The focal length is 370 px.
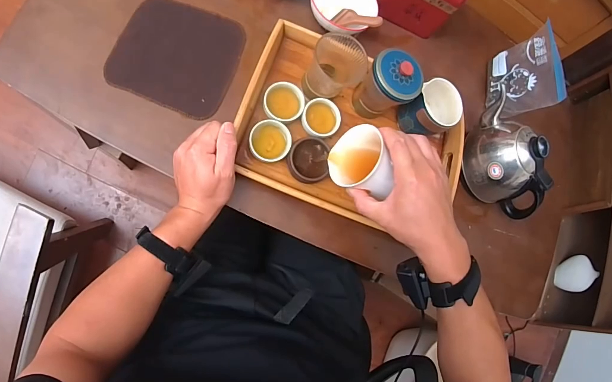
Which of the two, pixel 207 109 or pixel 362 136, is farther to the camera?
pixel 207 109

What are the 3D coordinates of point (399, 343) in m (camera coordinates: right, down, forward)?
(0.332, 0.515, 1.140)

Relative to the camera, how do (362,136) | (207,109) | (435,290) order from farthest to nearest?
1. (207,109)
2. (362,136)
3. (435,290)

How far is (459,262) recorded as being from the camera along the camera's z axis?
0.384 meters

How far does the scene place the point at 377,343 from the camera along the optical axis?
1185 mm

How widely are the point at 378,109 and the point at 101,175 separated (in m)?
0.855

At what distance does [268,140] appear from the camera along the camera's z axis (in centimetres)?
50.1

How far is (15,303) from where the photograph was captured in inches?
15.88

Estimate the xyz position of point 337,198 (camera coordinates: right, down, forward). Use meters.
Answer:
(0.046, 0.012, 0.530)

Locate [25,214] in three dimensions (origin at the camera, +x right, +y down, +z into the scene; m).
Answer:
(-0.406, 0.052, 0.427)

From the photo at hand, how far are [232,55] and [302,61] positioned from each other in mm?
108

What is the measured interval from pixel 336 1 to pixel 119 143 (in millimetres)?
420

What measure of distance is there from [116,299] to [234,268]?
8.89 inches

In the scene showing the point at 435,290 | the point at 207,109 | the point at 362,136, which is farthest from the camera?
the point at 207,109

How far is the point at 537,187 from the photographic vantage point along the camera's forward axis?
51.1 centimetres

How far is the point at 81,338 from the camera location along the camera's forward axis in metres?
0.310

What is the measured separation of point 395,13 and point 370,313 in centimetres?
96.2

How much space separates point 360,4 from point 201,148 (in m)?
0.357

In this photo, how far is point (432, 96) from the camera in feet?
1.845

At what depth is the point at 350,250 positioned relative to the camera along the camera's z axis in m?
0.541

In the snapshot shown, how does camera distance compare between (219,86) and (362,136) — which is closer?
(362,136)

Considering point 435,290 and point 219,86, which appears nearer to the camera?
point 435,290

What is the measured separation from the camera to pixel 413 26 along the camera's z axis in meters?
0.590
